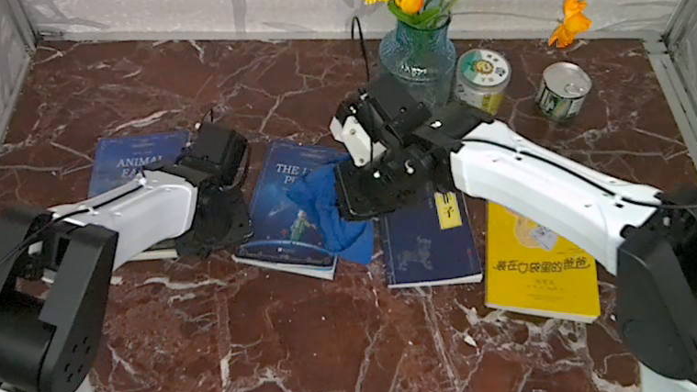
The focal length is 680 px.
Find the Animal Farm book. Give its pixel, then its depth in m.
(116, 160), 1.055 m
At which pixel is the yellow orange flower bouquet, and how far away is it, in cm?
(577, 20), 91.8 cm
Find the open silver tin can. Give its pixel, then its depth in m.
(564, 89), 1.088 m
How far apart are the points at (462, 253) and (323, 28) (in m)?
0.510
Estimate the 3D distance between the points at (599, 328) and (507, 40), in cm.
54.3
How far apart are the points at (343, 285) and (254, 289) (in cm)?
12.3
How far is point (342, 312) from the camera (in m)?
0.910
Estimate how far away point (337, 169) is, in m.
0.799
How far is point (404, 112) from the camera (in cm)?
72.1
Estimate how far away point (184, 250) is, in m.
0.871
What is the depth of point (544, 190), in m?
0.564
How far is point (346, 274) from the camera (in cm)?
94.2
